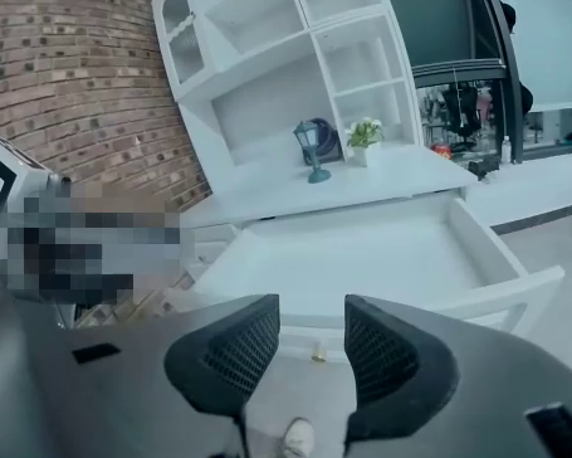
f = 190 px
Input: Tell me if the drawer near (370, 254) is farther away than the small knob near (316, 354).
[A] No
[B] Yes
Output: [B]
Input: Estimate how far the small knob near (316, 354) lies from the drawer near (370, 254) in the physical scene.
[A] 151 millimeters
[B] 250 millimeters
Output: [B]
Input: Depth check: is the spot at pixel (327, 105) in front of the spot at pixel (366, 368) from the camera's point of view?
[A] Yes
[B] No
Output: [B]
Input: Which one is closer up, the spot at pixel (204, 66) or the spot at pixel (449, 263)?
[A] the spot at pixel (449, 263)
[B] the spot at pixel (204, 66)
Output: [A]
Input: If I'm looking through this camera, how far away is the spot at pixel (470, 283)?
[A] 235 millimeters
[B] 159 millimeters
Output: [A]
